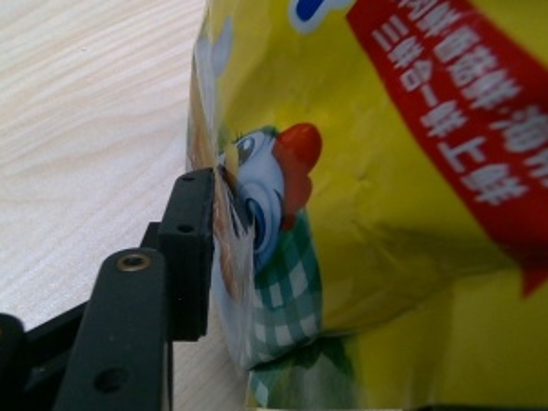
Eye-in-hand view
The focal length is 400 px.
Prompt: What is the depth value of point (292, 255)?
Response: 6.8 cm.

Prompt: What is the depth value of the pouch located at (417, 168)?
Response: 4.8 cm.

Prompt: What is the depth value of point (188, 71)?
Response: 20.7 cm.

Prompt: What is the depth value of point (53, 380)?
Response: 5.9 cm.

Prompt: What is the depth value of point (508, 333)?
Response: 4.3 cm.

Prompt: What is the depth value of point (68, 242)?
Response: 14.5 cm.

